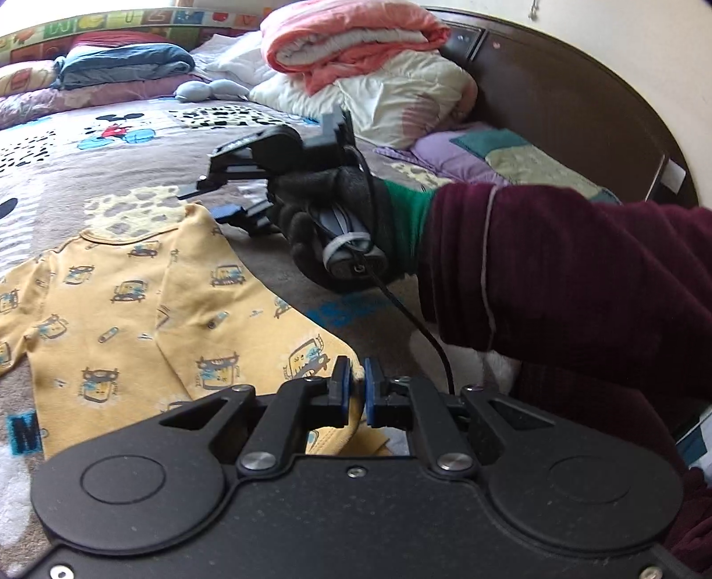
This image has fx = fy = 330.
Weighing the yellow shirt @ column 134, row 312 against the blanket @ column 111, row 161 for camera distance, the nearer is the yellow shirt.
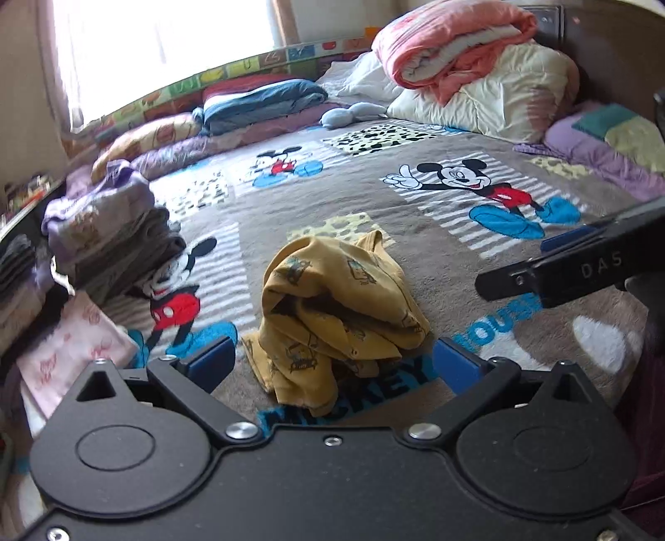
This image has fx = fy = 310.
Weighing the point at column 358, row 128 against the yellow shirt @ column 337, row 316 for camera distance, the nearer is the yellow shirt @ column 337, row 316.
